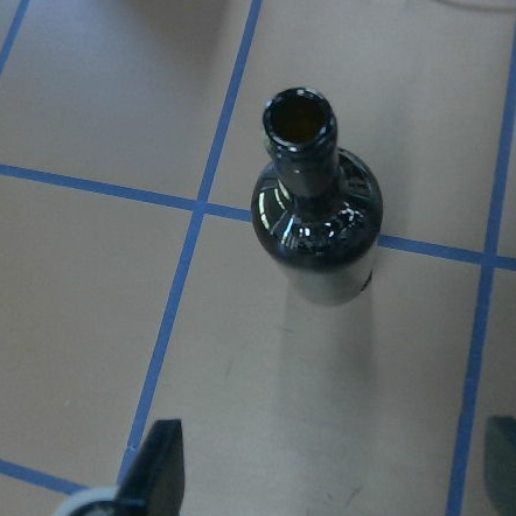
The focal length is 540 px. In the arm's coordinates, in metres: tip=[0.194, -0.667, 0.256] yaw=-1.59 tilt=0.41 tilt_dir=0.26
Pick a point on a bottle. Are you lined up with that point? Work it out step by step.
Bottle: at (315, 209)
Spot straight below the gripper: (348, 415)
Gap right in the image ≈ -0.007 m
Gap up in the image ≈ 0.093 m
Image right, in the arm's axes = (cos(yaw), sin(yaw)) = (cos(-1.59), sin(-1.59)) = (-0.019, -1.000)
Image up, in the arm's axes = (-sin(yaw), cos(yaw)) = (1.000, -0.019)
Move = gap right * image right + gap up * image up = -0.007 * (-0.019, -1.000) + 0.093 * (1.000, -0.019) = (0.093, 0.005) m
Goal = tip + move = (0.194, -0.667) + (0.093, 0.005) = (0.287, -0.662) m
Length of the move = sqrt(0.093^2 + 0.005^2) = 0.093 m
Lined up (within 0.02 m)? 0.093 >= 0.02, so no
